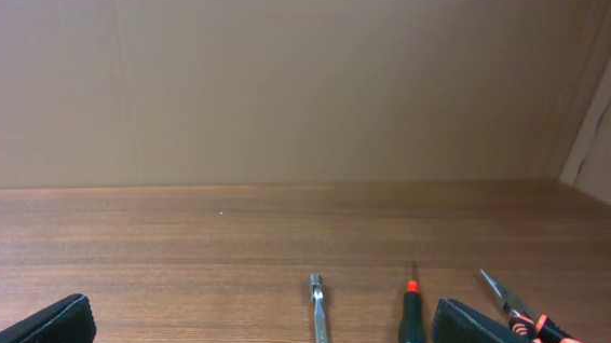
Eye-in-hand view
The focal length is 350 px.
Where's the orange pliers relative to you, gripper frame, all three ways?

Right 0.252 meters / down 0.178 meters / forward 0.158 meters

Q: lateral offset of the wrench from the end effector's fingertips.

Right 0.056 meters

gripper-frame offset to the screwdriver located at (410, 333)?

Right 0.129 meters / down 0.173 meters / forward 0.152 meters

